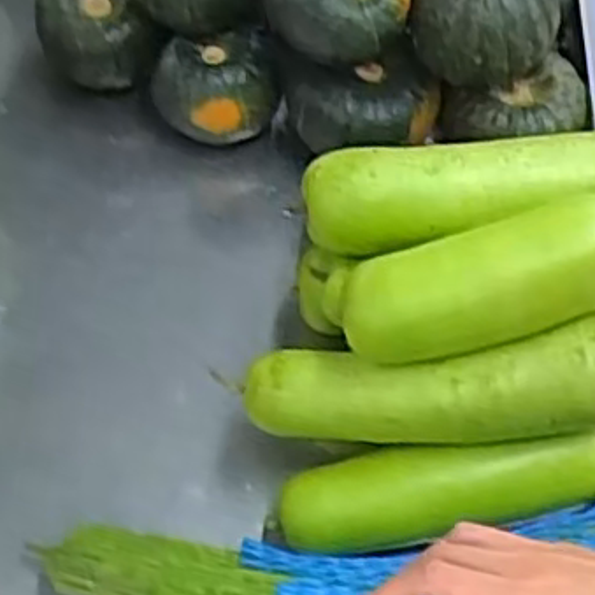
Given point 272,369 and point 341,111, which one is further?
point 341,111

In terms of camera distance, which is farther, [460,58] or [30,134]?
[30,134]

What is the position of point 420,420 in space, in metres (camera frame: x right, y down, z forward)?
(0.075, 0.076, 0.644)

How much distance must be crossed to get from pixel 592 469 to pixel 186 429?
0.919ft

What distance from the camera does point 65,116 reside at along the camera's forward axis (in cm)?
94.0

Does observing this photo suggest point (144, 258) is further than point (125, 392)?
Yes

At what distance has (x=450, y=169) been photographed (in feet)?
2.181

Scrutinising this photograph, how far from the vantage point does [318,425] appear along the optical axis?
66.5cm

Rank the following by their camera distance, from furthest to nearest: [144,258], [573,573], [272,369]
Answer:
[144,258]
[272,369]
[573,573]

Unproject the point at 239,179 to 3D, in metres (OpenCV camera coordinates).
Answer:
(-0.049, -0.099, 0.900)

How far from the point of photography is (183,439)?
74.4cm

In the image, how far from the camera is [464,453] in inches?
25.93

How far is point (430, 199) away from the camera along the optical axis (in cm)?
65.8

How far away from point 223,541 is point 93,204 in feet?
1.031

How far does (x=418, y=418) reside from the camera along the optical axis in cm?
64.5

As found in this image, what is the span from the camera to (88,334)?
0.807m

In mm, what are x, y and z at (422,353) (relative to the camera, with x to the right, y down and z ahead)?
(75, 34, 635)

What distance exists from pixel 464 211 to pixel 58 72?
42.8cm

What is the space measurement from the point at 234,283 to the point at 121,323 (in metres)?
0.092

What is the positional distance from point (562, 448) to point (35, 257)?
17.58 inches

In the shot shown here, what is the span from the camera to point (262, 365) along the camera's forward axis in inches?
26.85

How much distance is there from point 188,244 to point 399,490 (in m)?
0.298

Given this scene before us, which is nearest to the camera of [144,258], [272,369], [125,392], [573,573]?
[573,573]
